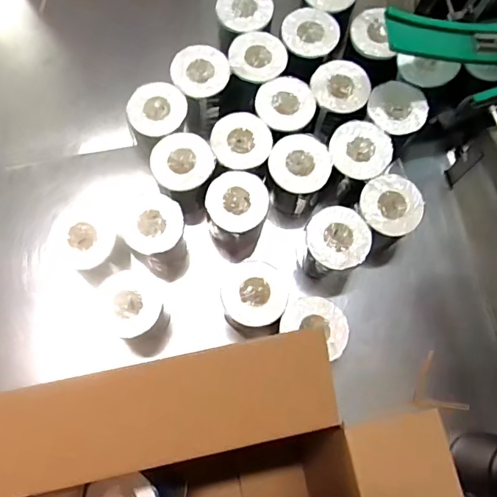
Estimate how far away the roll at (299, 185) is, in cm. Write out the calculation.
Opposite edges: (299, 133), (299, 222)
True size ≈ 14.4 cm
Apparent size = 222 - 133 = 89 px
Focal length ≈ 490 px
Depth = focal length · true size / apparent size = 490 · 14.4 / 89 = 79.3 cm
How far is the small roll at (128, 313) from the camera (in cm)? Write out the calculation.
Opposite edges: (138, 271), (138, 355)
True size ≈ 12.9 cm
Apparent size = 355 - 271 = 84 px
Depth = focal length · true size / apparent size = 490 · 12.9 / 84 = 75.2 cm
